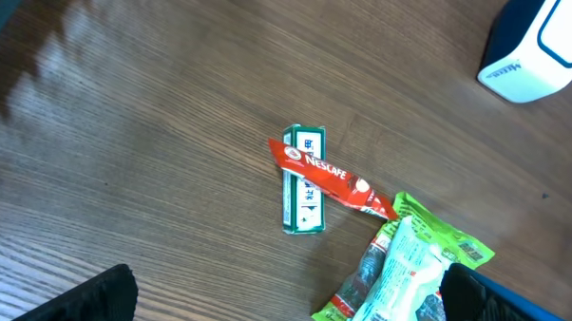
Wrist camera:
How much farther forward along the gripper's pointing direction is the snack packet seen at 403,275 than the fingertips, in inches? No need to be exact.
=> Approximately 5in.
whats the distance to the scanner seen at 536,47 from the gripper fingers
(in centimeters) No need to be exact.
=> That's about 39cm.
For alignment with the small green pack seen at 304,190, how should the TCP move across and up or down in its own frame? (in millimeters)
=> Move the gripper 12mm right and 62mm down.
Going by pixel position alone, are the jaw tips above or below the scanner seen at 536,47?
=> In the picture, the jaw tips are below the scanner seen at 536,47.
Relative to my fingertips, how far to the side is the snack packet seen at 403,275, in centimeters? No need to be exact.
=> Probably 10cm right.
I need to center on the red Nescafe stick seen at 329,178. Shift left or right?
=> That's right.
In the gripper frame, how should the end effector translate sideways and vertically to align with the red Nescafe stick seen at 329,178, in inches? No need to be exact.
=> It's 1in right and 2in down.
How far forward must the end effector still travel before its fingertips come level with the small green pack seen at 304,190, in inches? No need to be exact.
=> That'd be 7in.
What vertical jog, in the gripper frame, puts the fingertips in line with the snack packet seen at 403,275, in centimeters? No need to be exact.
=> It's 13cm down.
